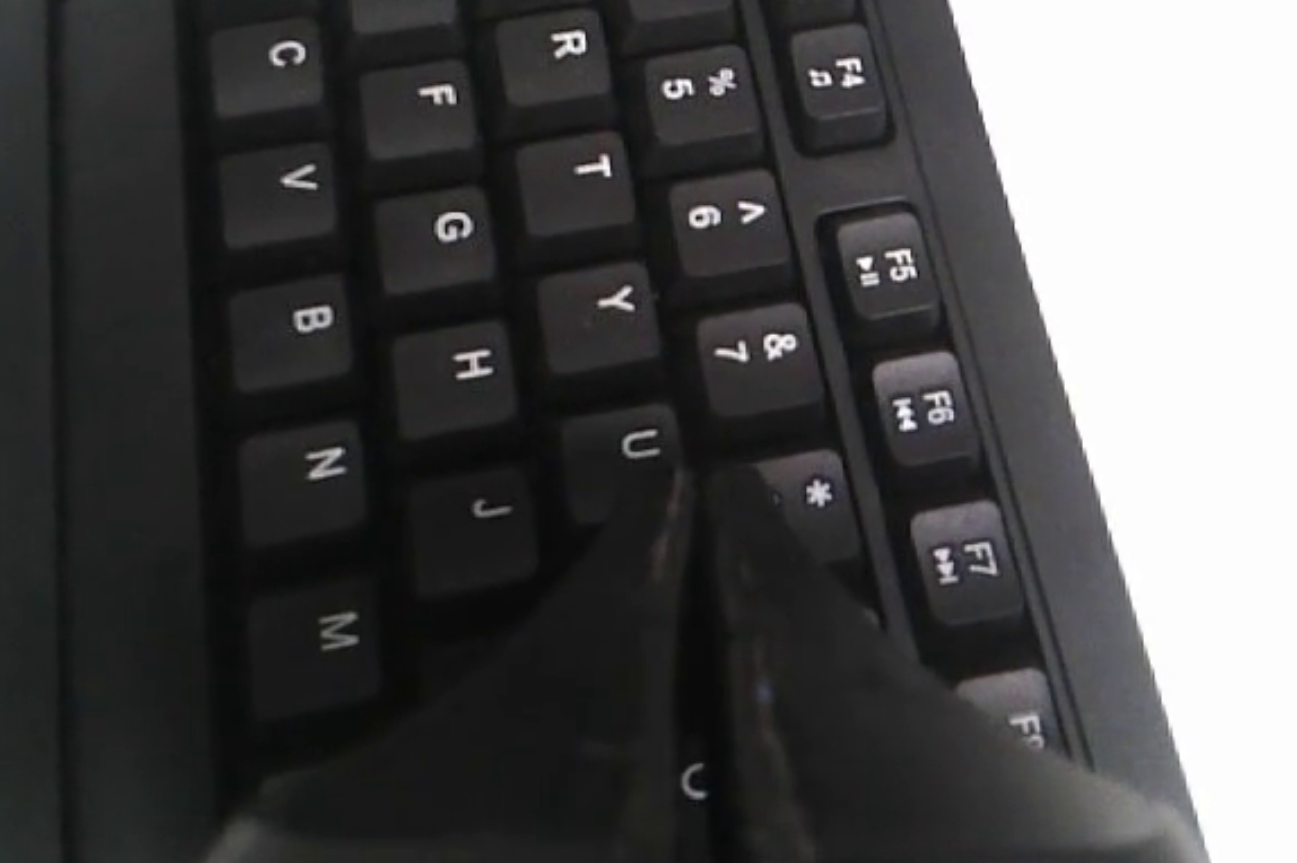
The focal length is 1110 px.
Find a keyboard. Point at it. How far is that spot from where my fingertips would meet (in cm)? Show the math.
Where the fingertips would meet: at (697, 606), depth ≈ 12.0 cm
Keyboard: at (516, 147), depth ≈ 14.9 cm
Forward = object depth - fingertip depth = 14.9 - 12.0 = 2.9 cm
Right of the fingertips ≈ -2.4 cm
Down from the fingertips ≈ -5.3 cm
Straight-line distance = √(forward² + right² + down²) = √(2.9² + (-2.4)² + (-5.3)²) = 6.5 cm
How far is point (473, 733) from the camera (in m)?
0.065
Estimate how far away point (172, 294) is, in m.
0.141
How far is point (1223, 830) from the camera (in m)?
0.144
